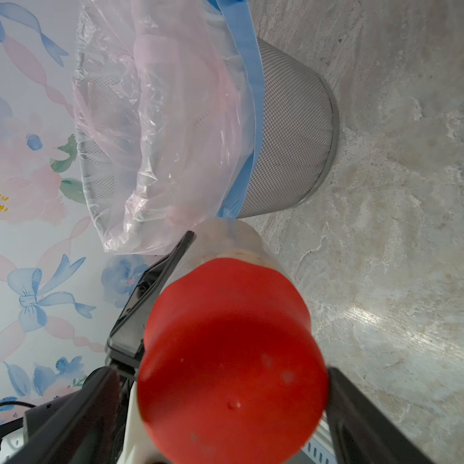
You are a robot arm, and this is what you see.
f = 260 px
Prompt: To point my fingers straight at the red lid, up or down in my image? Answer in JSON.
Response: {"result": "up"}

